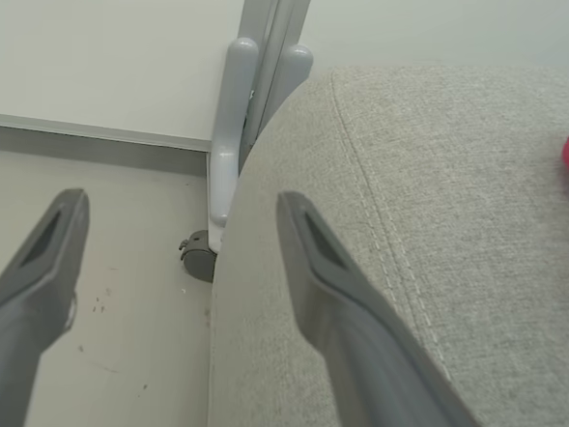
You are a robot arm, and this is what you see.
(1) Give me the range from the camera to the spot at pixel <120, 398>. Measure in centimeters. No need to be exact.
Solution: It's roughly 45 centimeters from the lens.
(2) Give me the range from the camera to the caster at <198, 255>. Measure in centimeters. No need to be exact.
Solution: It's roughly 56 centimeters from the lens.
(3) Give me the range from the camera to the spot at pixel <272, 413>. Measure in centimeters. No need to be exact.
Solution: It's roughly 21 centimeters from the lens.
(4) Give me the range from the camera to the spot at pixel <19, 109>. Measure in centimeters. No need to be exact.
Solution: It's roughly 60 centimeters from the lens.
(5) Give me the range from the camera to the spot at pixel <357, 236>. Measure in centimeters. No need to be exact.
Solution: It's roughly 22 centimeters from the lens.
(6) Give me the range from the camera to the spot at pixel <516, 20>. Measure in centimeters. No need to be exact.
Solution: It's roughly 62 centimeters from the lens.
